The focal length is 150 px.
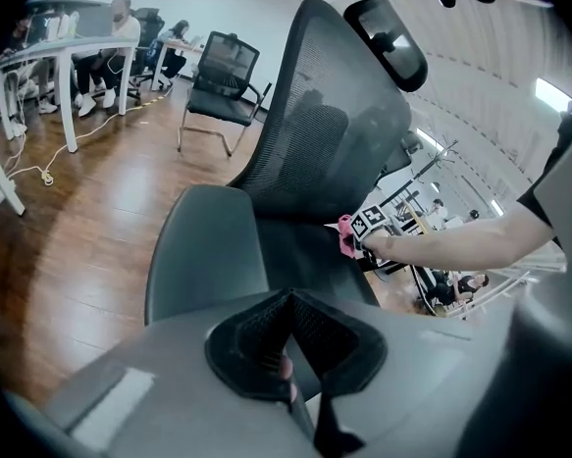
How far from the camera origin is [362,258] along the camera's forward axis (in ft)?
1.65

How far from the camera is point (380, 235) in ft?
1.17

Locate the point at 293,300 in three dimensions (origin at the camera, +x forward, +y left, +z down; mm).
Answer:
(100, -5, 51)

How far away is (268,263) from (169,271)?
0.894 feet

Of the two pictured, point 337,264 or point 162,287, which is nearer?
point 162,287

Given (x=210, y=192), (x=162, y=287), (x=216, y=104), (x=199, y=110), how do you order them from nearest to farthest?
(x=162, y=287) → (x=210, y=192) → (x=199, y=110) → (x=216, y=104)

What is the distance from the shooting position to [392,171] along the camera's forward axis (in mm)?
1256

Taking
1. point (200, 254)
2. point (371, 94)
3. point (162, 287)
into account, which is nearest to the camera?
point (162, 287)

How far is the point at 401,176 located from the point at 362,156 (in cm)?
424.6

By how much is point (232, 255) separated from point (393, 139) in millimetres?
553

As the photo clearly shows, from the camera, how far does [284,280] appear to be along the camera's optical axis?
13.03 inches

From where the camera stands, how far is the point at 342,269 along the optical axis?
1.471ft

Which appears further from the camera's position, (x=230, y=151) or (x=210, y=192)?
(x=230, y=151)

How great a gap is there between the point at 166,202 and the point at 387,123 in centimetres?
105.8

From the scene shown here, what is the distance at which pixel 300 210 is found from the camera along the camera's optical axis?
431 millimetres

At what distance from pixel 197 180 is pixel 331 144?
935mm

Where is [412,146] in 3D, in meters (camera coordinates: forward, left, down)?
(0.934, -1.101, -0.703)

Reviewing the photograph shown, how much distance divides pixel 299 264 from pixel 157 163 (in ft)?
3.73

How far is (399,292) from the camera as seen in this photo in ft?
5.86

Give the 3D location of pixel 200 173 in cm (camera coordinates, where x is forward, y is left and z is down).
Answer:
(94.7, 62.2, -40.1)

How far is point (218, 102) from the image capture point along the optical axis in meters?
0.82

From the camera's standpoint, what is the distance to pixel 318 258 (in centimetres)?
42.8

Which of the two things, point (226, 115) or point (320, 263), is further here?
point (226, 115)
